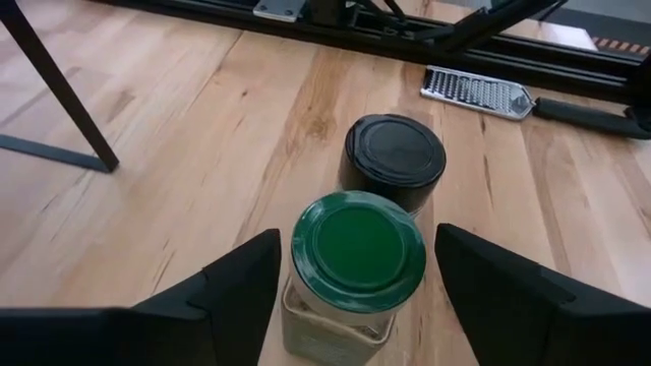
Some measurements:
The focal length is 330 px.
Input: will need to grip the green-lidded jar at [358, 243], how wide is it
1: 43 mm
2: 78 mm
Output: 1
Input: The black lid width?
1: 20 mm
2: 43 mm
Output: 2
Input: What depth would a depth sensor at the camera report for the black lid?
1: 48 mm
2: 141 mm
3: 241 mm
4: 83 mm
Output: 2
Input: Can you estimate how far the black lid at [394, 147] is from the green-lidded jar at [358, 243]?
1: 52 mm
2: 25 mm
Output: 1
